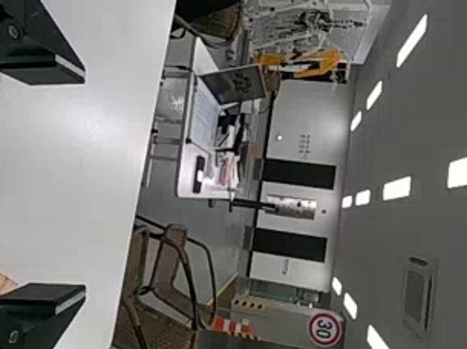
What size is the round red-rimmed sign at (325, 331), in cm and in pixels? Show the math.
Physical span ≈ 44.3 cm
Endpoints: (325, 313), (325, 346)
Span in pixels = 346 − 313 = 33 px
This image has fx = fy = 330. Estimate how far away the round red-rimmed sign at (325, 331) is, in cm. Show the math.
Depth = focal length × physical span ÷ span in pixels = 330 × 44.3 ÷ 33 = 443.0 cm
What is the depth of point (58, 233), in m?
0.441
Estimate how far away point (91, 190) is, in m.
0.501
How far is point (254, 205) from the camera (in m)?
4.847
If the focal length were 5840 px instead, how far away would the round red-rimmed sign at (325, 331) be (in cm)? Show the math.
Depth = focal length × physical span ÷ span in pixels = 5840 × 44.3 ÷ 33 = 7839.8 cm
